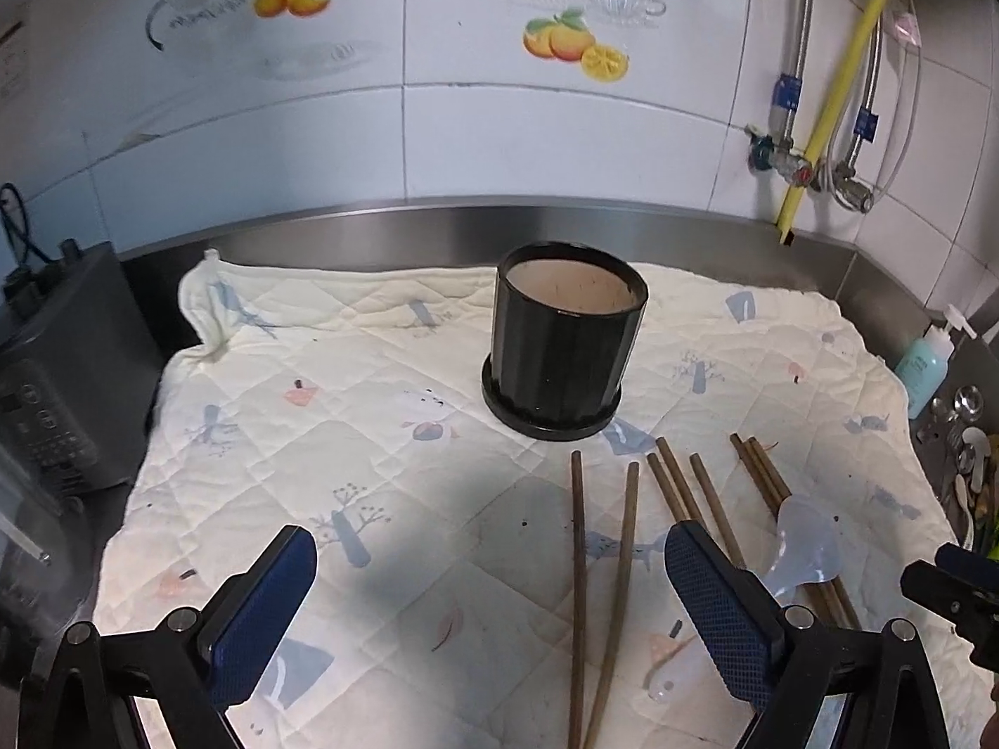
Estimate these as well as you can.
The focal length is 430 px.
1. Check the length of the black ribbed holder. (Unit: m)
0.152
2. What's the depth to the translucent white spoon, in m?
0.251
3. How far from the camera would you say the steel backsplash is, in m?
0.358
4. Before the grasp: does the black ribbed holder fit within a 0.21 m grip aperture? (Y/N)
Y
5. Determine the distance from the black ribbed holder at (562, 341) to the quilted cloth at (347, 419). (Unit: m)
0.173
